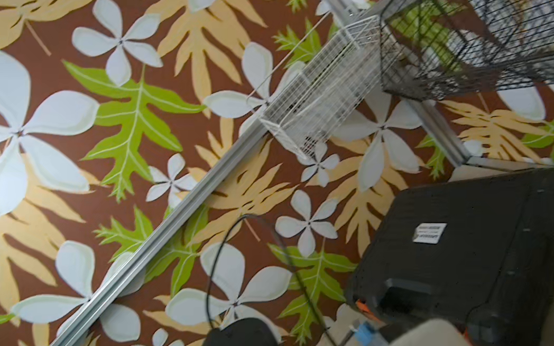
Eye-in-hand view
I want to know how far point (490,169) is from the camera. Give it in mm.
About 722 mm

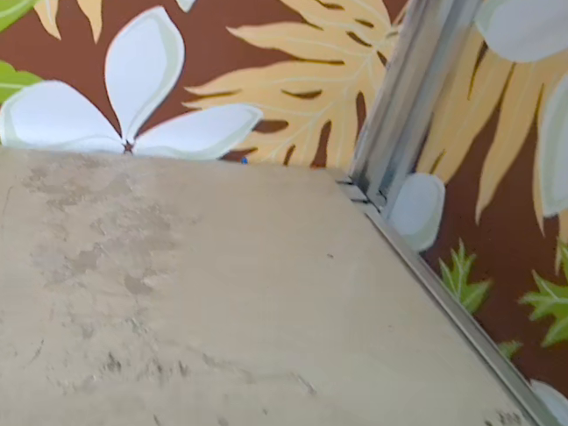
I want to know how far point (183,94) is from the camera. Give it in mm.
About 517 mm

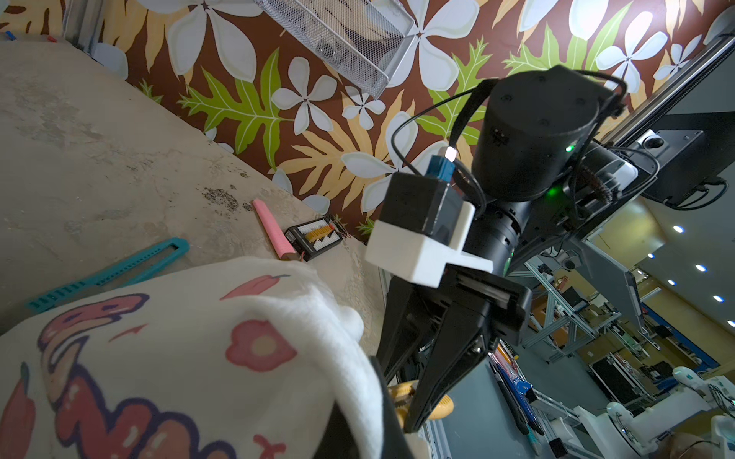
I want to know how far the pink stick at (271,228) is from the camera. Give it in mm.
About 454 mm

